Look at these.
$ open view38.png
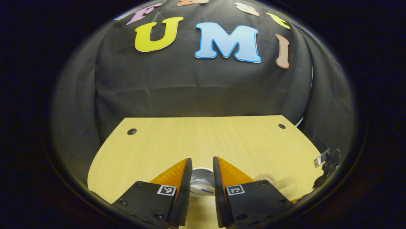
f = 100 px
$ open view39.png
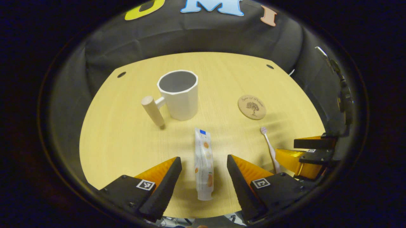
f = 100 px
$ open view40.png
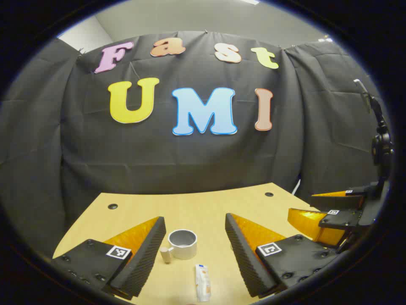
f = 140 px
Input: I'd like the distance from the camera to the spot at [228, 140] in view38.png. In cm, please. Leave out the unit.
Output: 42.3
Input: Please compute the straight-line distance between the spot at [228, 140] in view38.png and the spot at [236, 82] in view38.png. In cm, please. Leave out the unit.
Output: 37.6
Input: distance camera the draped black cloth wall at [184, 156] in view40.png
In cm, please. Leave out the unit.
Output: 79.0
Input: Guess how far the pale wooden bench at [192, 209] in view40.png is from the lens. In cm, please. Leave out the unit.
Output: 59.0
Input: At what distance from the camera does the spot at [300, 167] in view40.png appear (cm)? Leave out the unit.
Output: 90.3
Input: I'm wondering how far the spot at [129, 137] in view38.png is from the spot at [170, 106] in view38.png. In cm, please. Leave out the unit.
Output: 31.7
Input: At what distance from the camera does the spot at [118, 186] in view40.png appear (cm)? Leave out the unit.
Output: 72.4
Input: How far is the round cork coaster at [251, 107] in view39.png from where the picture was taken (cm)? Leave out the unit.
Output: 27.6
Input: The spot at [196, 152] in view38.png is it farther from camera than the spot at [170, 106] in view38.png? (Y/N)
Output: N
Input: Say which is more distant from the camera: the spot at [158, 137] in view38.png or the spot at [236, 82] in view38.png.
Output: spot at [236, 82] in view38.png
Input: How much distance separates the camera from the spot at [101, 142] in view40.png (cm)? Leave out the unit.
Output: 70.4
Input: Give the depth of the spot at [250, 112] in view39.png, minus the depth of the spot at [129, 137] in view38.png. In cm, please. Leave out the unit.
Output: -13.4
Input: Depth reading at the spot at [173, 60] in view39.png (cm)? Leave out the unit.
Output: 43.8
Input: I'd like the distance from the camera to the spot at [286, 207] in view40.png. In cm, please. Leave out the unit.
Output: 55.6
